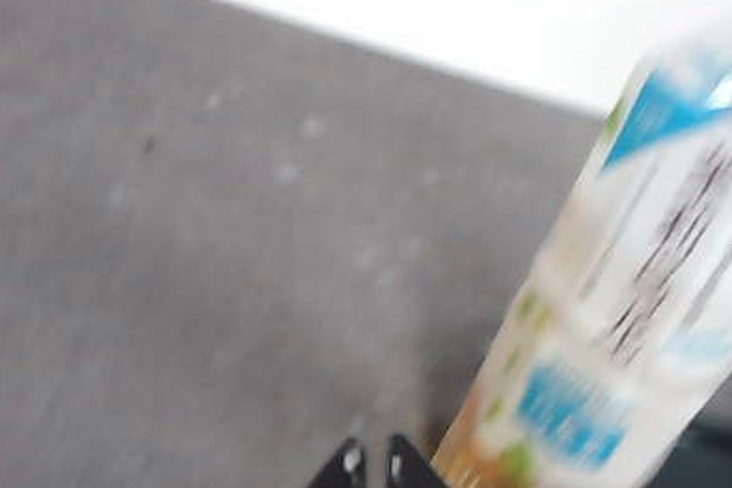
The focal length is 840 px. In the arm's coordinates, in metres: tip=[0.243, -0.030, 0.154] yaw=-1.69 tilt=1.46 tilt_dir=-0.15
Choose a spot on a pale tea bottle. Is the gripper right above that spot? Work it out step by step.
Pale tea bottle: at (662, 280)
Where the gripper would land: below the picture
Gap right in the picture ~ 0.073 m
Gap up in the picture ~ 0.091 m
Picture right, in the arm's axes = (cos(yaw), sin(yaw)) = (cos(-1.69), sin(-1.69)) = (-0.119, -0.993)
Picture up, in the arm's axes = (-sin(yaw), cos(yaw)) = (0.993, -0.119)
Move = gap right * picture right + gap up * picture up = 0.073 * (-0.119, -0.993) + 0.091 * (0.993, -0.119) = (0.082, -0.083) m
Goal = tip + move = (0.243, -0.030) + (0.082, -0.083) = (0.325, -0.113) m
Length of the move = sqrt(0.082**2 + (-0.083)**2) = 0.117 m
Lined up (within 0.02 m)? 0.117 >= 0.02, so no
